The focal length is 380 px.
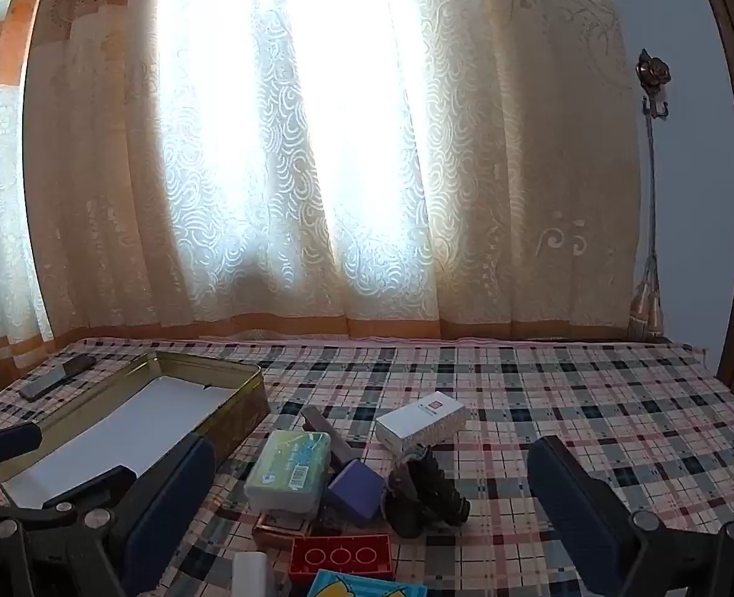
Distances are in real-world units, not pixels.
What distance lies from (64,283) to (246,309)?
0.452 meters

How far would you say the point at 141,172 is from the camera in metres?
0.528

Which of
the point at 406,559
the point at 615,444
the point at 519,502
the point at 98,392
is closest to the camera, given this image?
the point at 406,559

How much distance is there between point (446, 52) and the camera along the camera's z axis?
0.439 m

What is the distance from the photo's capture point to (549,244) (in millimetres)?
488

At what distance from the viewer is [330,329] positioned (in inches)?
23.35

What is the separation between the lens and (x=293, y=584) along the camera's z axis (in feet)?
0.619

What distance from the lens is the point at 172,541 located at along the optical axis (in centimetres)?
6.7

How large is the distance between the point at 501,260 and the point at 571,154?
186mm

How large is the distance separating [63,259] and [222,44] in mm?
540

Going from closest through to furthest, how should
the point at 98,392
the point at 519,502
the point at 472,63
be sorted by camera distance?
1. the point at 519,502
2. the point at 98,392
3. the point at 472,63

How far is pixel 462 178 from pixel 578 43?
27.7 cm

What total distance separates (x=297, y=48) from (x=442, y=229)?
1.120 ft

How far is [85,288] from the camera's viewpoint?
63.5 centimetres

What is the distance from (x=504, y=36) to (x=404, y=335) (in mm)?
470

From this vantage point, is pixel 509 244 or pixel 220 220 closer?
pixel 509 244

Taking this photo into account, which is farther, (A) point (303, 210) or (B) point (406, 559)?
(A) point (303, 210)

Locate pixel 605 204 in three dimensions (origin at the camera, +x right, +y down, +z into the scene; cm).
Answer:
(34.0, -14.2, 45.4)

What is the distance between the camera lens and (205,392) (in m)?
0.423

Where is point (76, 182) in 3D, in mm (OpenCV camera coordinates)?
(-568, -241, 555)

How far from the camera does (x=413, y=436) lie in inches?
12.16

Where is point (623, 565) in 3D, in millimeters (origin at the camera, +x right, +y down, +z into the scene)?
(52, 52, 48)
